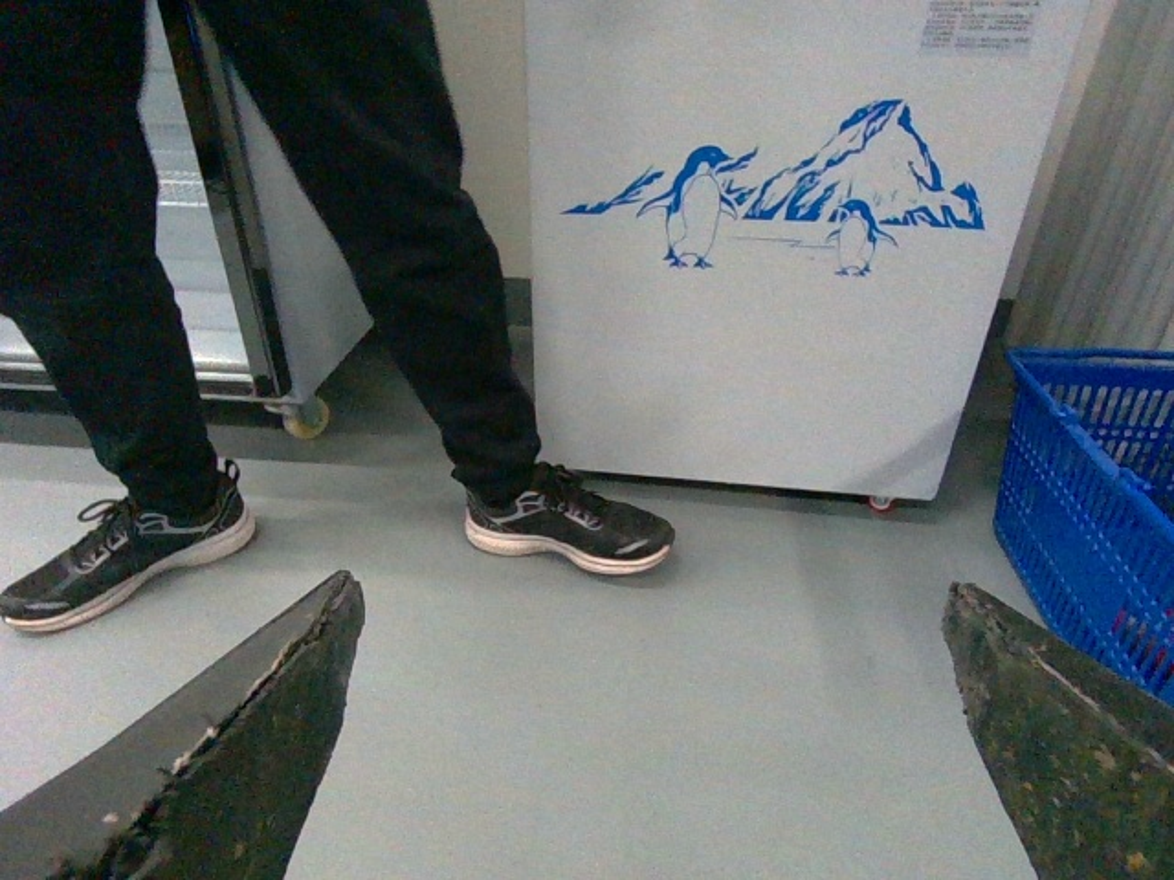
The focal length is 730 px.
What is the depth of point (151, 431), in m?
0.800
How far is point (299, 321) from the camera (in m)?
1.019
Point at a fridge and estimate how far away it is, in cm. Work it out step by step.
Location: (771, 241)
Endpoints: (532, 251), (1011, 251)
Size in pixels = 1011 - 532 = 479 px
Real size: about 52.0 cm
Depth = focal length * real size / size in pixels = 730 * 52.0 / 479 = 79.2 cm
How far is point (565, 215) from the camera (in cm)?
83.3
